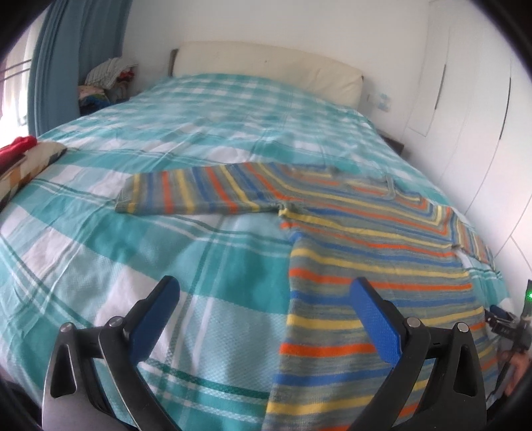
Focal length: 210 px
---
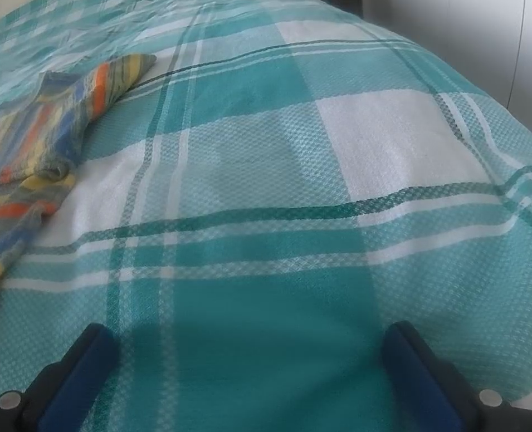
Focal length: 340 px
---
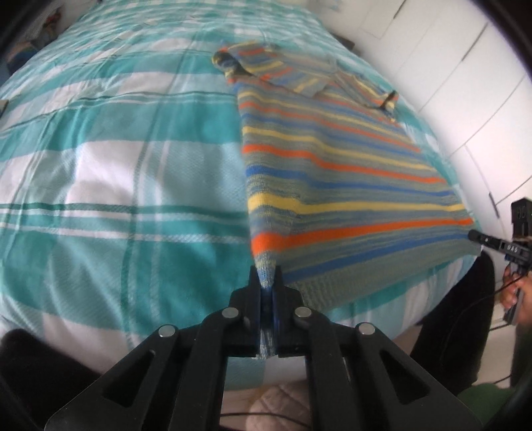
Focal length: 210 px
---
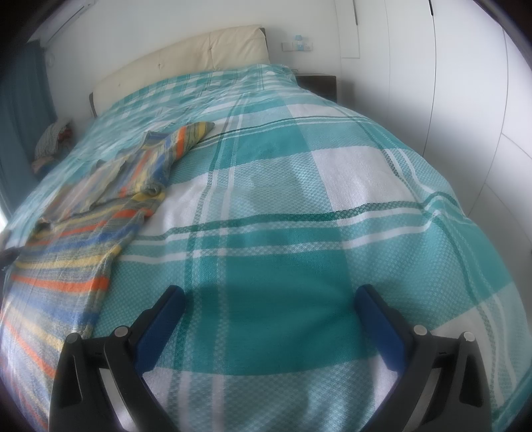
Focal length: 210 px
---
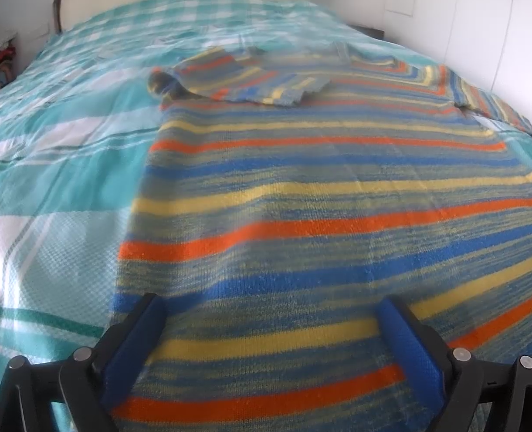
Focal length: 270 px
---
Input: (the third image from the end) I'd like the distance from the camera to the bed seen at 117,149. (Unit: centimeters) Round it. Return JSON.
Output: {"value_cm": 15}
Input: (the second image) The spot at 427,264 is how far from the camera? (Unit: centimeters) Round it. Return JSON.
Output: {"value_cm": 11}
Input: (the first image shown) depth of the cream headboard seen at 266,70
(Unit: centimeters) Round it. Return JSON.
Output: {"value_cm": 126}
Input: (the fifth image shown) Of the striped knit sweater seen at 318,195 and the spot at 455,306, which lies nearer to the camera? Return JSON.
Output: {"value": "spot at 455,306"}
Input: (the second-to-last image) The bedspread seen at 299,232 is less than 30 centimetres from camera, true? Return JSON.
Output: {"value": true}
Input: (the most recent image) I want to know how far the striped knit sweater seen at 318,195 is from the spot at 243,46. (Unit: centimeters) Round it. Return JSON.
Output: {"value_cm": 41}
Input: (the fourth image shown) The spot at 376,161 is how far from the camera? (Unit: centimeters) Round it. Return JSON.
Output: {"value_cm": 16}
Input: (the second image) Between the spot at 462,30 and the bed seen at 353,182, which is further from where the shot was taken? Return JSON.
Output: {"value": "spot at 462,30"}
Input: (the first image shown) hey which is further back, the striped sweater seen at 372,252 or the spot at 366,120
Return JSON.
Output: {"value": "spot at 366,120"}
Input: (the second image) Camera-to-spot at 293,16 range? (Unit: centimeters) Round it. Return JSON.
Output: {"value_cm": 32}
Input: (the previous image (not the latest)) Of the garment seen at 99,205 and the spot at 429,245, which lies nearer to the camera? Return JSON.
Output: {"value": "spot at 429,245"}
